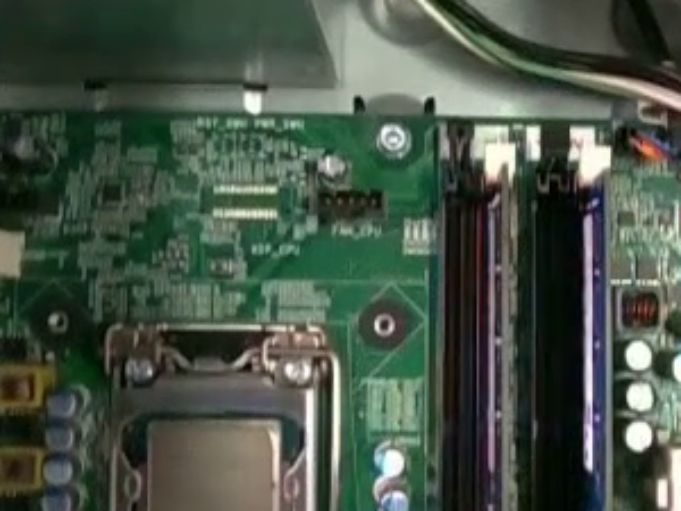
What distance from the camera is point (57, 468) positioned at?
8.08 inches

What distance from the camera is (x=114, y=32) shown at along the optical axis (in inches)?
7.62

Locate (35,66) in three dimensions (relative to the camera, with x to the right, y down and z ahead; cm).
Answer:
(-6.9, -4.3, 21.8)

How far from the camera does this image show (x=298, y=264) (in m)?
0.214

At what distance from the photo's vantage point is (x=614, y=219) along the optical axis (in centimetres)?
20.9

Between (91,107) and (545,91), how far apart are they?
4.36 inches

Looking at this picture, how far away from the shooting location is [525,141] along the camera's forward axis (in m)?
0.211

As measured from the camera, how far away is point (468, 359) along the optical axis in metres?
0.205

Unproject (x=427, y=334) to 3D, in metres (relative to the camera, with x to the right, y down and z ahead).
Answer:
(0.021, 0.019, 0.210)

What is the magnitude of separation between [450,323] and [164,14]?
0.294ft

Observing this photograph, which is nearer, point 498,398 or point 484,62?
point 498,398

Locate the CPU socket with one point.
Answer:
[216,491]

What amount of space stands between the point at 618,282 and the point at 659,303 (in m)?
0.011

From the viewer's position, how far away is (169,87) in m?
0.227

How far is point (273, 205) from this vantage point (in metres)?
0.216

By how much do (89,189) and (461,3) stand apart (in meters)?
0.097
